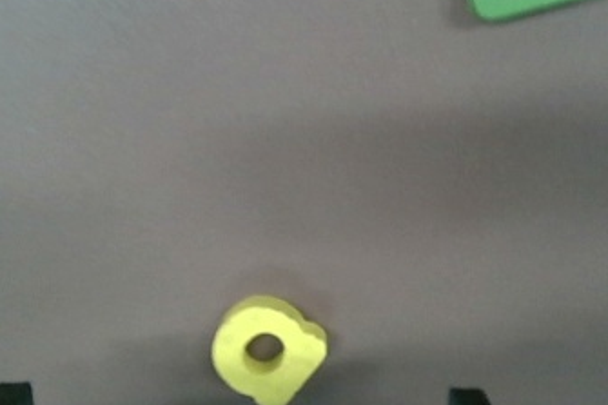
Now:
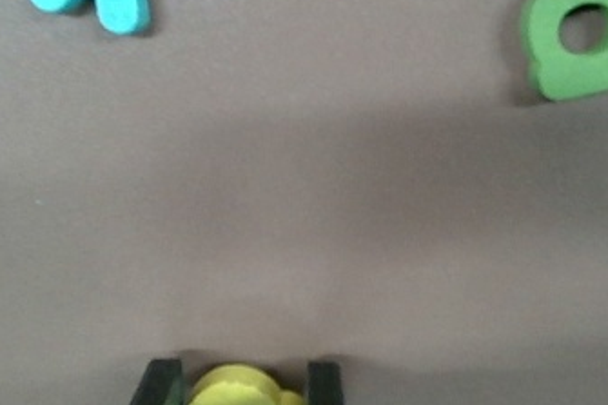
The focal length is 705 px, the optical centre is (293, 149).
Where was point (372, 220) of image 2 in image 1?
[332, 136]
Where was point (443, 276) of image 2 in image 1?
[397, 186]
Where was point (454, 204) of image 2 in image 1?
[404, 119]
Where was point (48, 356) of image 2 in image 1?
[42, 271]
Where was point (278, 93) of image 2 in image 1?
[243, 22]
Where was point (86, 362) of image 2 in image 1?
[77, 275]
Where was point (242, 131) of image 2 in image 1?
[212, 58]
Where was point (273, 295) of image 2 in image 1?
[244, 207]
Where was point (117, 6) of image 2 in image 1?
out of view
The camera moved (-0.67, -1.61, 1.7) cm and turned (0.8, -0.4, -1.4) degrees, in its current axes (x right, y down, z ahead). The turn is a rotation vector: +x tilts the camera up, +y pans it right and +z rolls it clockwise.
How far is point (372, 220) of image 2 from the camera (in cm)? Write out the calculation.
Match in image 1: (332, 136)
Lens distortion: small
Without the rotation = (332, 136) rotated by (-0.8, 0.4, 1.4) degrees = (337, 147)
Parallax in y = 147 − 220 = -73 px
Pixels from centre = 147 − 149 = -2 px
Depth = (focal length × move down − pixels from centre × move ahead) / parallax = (705 × (-1.61) − (-2) × 1.7) / (-73) = (-1135.05 − (-3.4)) / (-73) = -1131.65 / (-73) = 15.5 cm
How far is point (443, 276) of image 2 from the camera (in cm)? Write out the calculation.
Match in image 1: (397, 186)
Lens distortion: small
Without the rotation = (397, 186) rotated by (-0.8, 0.4, 1.4) degrees = (401, 199)
Parallax in y = 199 − 276 = -77 px
Pixels from centre = 199 − 149 = 50 px
Depth = (focal length × move down − pixels from centre × move ahead) / parallax = (705 × (-1.61) − 50 × 1.7) / (-77) = (-1135.05 − 85) / (-77) = -1220.05 / (-77) = 15.8 cm
